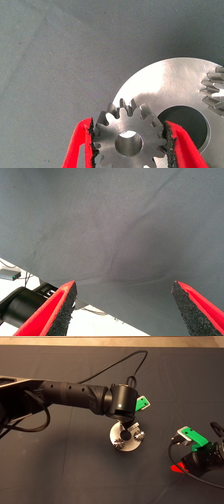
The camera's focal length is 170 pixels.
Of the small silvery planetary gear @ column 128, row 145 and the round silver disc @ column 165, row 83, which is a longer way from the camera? round silver disc
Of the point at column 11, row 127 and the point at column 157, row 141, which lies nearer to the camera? point at column 157, row 141
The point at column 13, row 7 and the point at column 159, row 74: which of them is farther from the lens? point at column 13, row 7
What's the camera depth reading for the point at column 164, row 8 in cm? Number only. 15.3
